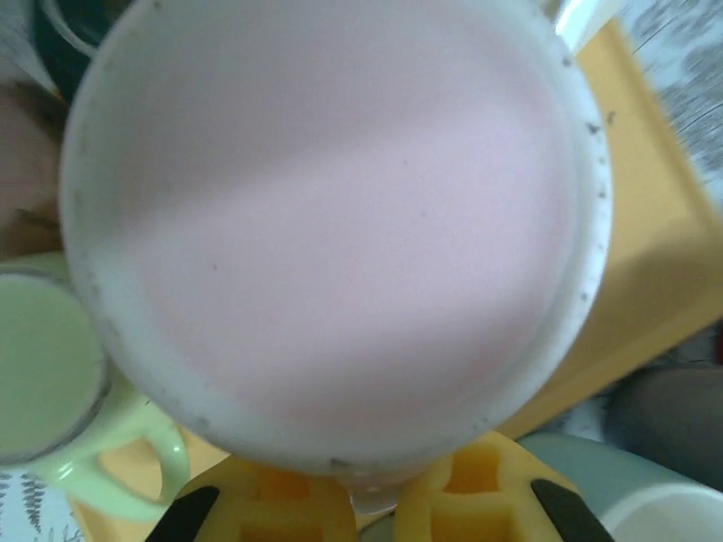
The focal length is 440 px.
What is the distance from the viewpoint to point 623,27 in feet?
0.911

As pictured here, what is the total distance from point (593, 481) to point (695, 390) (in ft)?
0.287

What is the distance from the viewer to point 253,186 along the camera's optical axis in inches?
2.42

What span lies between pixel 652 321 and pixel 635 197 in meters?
0.076

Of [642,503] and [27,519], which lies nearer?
[642,503]

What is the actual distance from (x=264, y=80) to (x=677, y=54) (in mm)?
327

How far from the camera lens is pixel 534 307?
61 millimetres

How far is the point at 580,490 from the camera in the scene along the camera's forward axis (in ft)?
0.532

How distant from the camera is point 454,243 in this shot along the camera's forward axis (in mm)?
62

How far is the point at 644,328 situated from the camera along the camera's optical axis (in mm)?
259

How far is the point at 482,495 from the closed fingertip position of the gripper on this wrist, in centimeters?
3.7

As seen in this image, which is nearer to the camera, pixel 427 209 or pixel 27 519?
pixel 427 209

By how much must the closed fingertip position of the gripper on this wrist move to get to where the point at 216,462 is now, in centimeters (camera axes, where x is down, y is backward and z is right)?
(6.4, -13.2, -7.9)

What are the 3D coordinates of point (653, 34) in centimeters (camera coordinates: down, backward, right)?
(-15.3, -28.0, 18.5)

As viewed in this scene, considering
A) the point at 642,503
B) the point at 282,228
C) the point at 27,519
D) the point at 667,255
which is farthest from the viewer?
the point at 667,255

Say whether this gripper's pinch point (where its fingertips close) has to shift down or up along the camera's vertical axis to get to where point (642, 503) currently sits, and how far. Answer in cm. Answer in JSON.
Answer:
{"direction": "down", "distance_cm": 4.3}

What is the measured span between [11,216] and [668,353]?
1.081 ft

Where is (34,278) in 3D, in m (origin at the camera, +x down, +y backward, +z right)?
(0.002, -0.127, -0.096)

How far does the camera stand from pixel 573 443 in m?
0.207

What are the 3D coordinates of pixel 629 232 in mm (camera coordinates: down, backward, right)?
(-24, -264, 160)

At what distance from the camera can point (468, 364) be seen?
6.0 cm

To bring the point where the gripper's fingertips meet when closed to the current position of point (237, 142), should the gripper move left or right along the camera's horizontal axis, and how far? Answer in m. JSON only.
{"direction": "left", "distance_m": 0.020}

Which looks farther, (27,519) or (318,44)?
(27,519)

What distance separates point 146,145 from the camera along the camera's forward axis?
2.38 inches

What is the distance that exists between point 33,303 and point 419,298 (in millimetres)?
123

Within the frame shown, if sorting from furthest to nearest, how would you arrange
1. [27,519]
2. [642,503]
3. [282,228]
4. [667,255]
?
1. [667,255]
2. [27,519]
3. [642,503]
4. [282,228]
